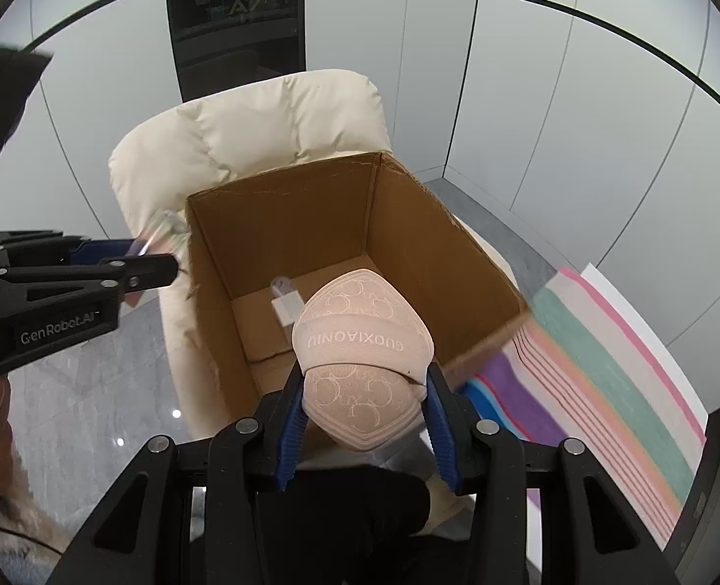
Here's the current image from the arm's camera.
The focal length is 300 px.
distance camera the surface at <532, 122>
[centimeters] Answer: roughly 90.7 cm
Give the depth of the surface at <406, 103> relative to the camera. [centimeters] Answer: roughly 102.5 cm
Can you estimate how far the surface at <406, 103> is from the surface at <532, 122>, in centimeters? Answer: roughly 50.9 cm
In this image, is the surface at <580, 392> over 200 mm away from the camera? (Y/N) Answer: Y
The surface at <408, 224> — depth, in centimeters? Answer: roughly 40.0 cm
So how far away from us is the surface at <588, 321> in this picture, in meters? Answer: roughly 0.447 m
